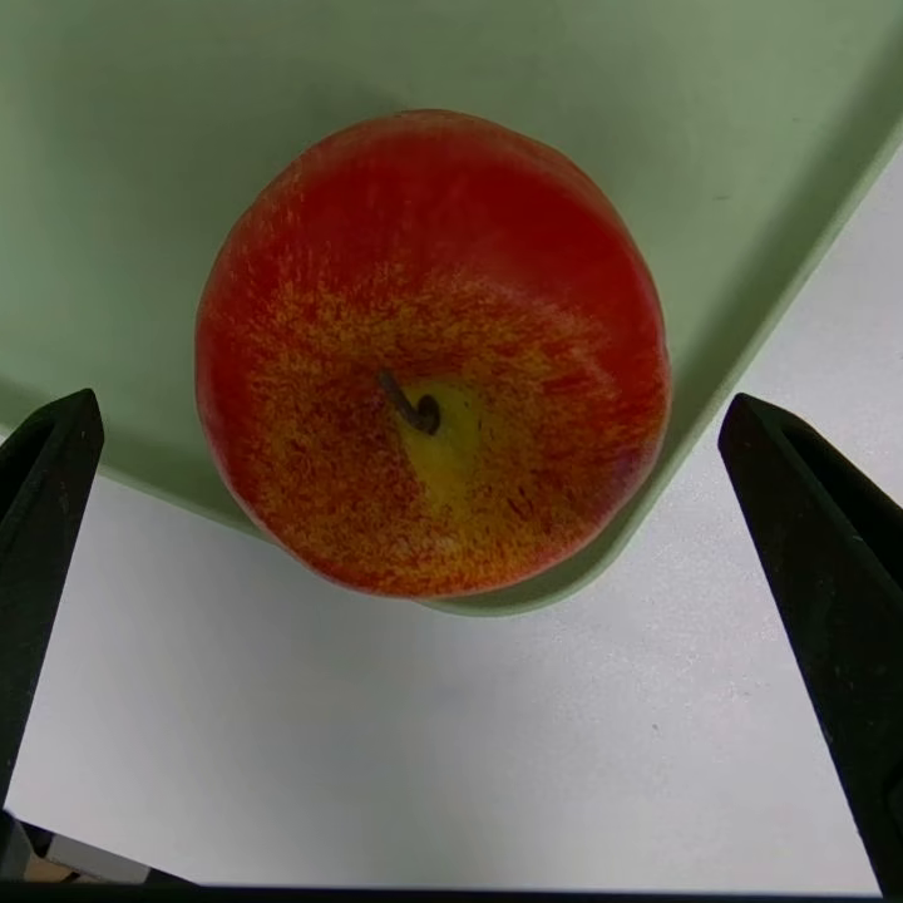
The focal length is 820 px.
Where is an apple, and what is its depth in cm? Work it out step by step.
Pixel: (434, 368)
Opposite edges: (217, 462), (638, 252)
Size in pixels = √((638 - 217)² + (462 - 252)²) = 470 px
Actual size ≈ 6.8 cm
Depth = focal length · actual size / size in pixels = 820 · 6.8 / 470 = 11.9 cm
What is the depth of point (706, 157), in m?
0.162
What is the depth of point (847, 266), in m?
0.171
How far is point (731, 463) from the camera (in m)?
0.117
